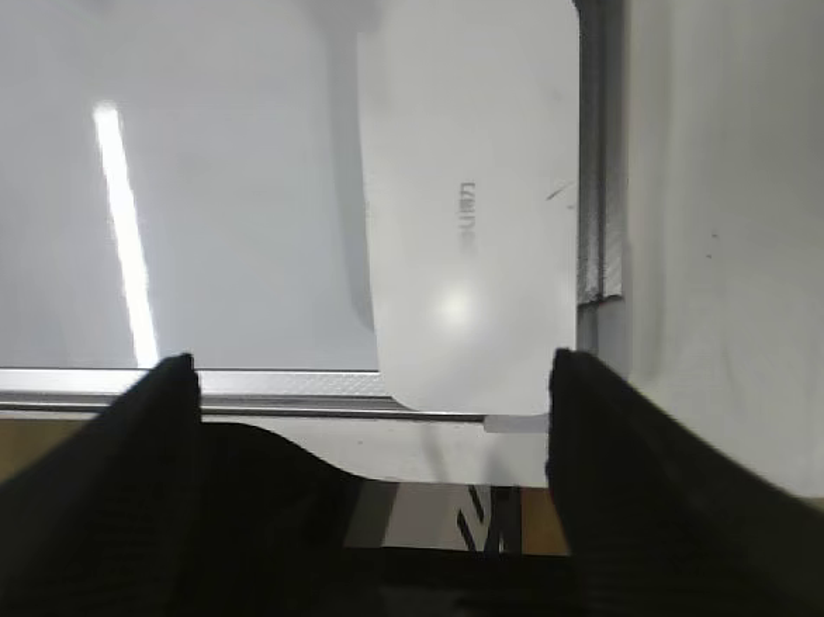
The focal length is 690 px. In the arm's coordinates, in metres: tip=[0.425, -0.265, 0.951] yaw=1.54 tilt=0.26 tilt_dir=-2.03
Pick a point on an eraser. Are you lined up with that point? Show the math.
Eraser: at (473, 196)
Spot straight below the gripper: (436, 247)
Gap right in the image ≈ 0.010 m
Gap up in the image ≈ 0.015 m
Image right, in the arm's axes = (cos(yaw), sin(yaw)) = (cos(1.54), sin(1.54)) = (0.031, 1.000)
Image up, in the arm's axes = (-sin(yaw), cos(yaw)) = (-1.000, 0.031)
Move = gap right × image right + gap up × image up = 0.010 × (0.031, 1.000) + 0.015 × (-1.000, 0.031) = (-0.015, 0.010) m
Goal = tip + move = (0.425, -0.265) + (-0.015, 0.010) = (0.410, -0.255) m
Length of the move = √((-0.015)² + 0.010²) = 0.018 m
Lined up (within 0.02 m)? 0.018 < 0.02, so yes
